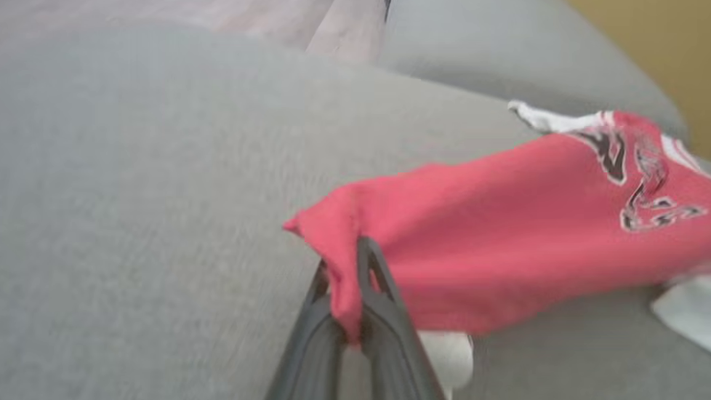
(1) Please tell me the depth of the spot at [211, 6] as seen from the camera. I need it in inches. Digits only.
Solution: 55.5
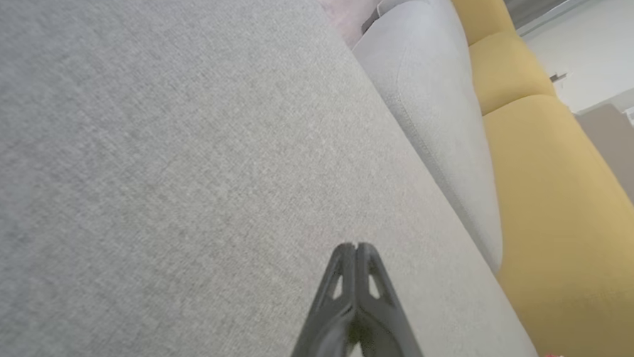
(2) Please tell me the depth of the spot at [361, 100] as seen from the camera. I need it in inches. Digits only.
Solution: 13.9
